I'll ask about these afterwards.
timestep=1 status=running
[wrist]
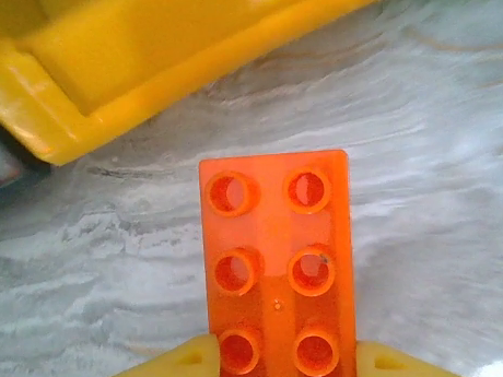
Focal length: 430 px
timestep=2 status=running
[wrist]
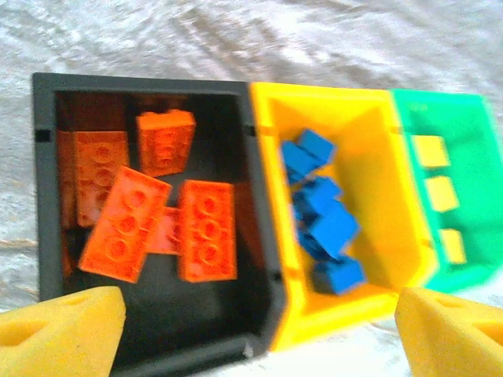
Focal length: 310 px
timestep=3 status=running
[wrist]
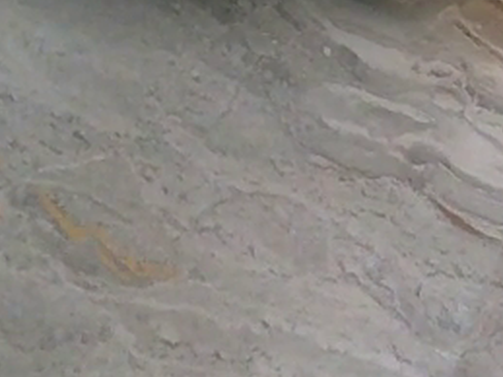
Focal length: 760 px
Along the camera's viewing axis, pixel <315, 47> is 21 cm out.
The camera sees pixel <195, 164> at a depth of 19 cm.
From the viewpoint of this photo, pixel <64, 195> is 17 cm away.
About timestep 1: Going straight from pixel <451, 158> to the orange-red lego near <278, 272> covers 8 cm.
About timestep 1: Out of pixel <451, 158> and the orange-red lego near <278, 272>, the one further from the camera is pixel <451, 158>.
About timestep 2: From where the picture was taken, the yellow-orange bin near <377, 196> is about 25 cm away.
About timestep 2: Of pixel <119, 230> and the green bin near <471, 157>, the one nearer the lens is pixel <119, 230>.
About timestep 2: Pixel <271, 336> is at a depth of 19 cm.
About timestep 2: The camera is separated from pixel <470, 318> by 7 cm.
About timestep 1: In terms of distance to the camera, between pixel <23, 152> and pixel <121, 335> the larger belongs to pixel <121, 335>.
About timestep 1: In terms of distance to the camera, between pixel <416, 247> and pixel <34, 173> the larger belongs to pixel <416, 247>.
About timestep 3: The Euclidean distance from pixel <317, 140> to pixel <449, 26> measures 6 cm.
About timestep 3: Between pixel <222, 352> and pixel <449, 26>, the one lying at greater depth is pixel <449, 26>.
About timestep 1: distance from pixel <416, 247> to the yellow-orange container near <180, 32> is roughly 9 cm
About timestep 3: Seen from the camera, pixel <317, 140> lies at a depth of 20 cm.
